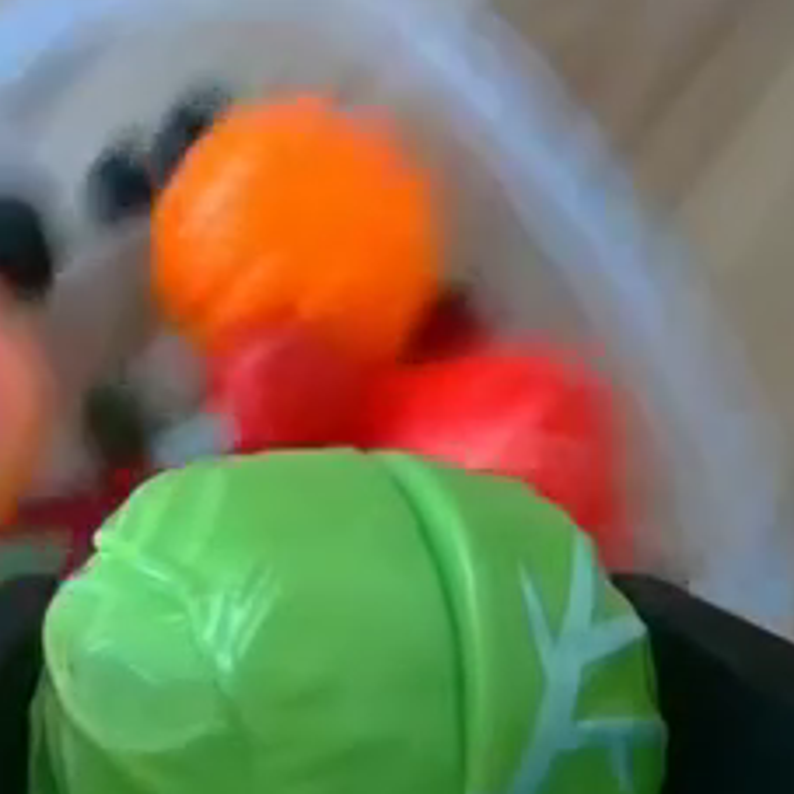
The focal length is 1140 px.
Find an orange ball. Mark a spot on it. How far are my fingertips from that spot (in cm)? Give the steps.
Where the fingertips would meet: at (355, 635), depth ≈ 11.0 cm
Orange ball: at (292, 236), depth ≈ 18.7 cm
Forward = object depth - fingertip depth = 18.7 - 11.0 = 7.7 cm
Right of the fingertips ≈ -0.3 cm
Down from the fingertips ≈ -5.2 cm
Distance = √(forward² + right² + down²) = √(7.7² + (-0.3)² + (-5.2)²) = 9.3 cm
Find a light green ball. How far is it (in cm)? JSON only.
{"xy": [348, 722], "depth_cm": 7.4}
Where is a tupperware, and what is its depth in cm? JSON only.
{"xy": [253, 5], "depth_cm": 24.5}
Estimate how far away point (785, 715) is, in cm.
7.7
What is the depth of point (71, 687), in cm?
7.9
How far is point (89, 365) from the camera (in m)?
0.224
